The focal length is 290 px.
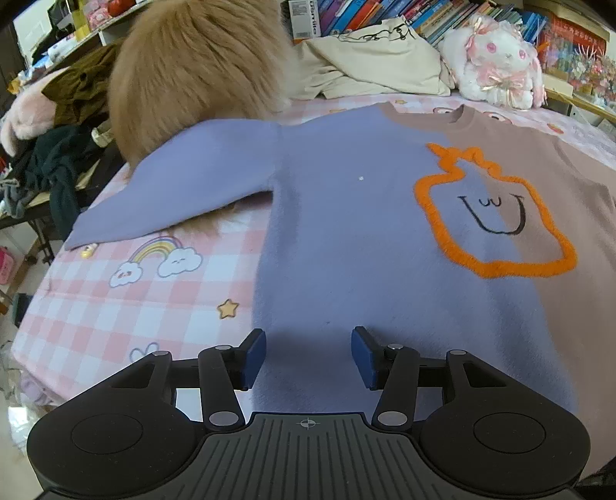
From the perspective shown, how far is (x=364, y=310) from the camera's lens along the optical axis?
0.177 metres

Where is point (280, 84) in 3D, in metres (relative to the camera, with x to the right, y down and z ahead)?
(-0.040, -0.246, 0.335)

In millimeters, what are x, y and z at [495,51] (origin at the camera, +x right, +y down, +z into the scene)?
(313, -362, 307)

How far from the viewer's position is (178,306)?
0.206 m

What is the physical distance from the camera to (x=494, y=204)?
21.9 centimetres

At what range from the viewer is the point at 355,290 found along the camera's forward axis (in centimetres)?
18.7

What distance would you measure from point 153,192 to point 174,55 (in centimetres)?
16.4

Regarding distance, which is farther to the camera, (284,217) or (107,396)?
(284,217)

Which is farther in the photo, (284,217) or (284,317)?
(284,217)

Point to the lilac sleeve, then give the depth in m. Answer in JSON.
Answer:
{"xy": [173, 192], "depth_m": 0.273}

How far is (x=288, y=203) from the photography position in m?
0.238

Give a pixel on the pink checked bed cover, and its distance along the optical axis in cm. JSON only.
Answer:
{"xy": [127, 308], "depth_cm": 21.2}

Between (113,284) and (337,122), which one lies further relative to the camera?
(337,122)

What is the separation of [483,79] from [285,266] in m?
0.483

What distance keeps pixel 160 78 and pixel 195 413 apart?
0.335m

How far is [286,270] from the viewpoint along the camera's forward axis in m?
0.205

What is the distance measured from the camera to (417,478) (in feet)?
0.134

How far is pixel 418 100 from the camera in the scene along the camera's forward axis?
0.399 m

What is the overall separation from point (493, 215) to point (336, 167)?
157 millimetres
